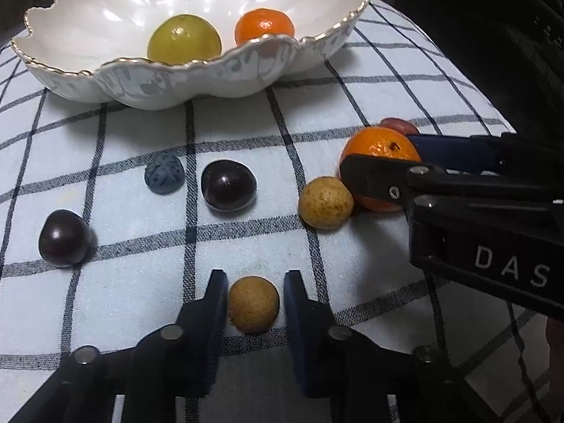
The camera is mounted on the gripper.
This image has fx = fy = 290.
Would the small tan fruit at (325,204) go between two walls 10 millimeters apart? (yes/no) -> no
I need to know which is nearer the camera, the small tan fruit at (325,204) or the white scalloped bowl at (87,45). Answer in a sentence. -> The small tan fruit is nearer the lens.
